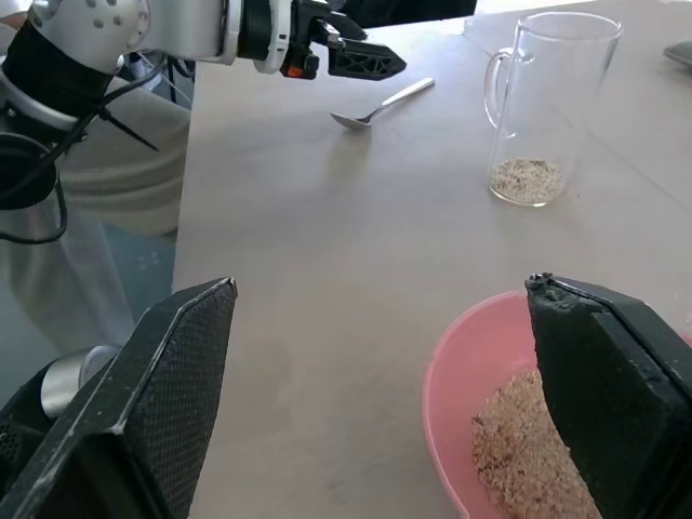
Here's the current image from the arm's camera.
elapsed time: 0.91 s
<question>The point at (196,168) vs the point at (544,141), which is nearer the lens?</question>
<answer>point at (544,141)</answer>
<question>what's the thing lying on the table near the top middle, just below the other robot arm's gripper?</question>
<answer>a metal spoon</answer>
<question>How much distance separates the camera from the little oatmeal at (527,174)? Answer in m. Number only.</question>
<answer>0.346</answer>
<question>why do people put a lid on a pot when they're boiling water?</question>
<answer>it keeps the heat in so the water boils faster.</answer>
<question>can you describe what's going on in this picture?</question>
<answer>a robot gripper is seen up close over a light grey table, with its two black fingers at the bottom corners. there's a pink bowl of flaky grain, a see-through mug with some grain in it and a spoon on the table. another white and black robot arm reaches in from the top left.</answer>
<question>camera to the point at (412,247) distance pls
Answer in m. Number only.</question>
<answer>0.320</answer>
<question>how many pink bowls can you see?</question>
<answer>just one</answer>
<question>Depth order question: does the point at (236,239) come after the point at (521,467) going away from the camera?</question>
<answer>yes</answer>
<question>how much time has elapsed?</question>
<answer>0.91 s</answer>
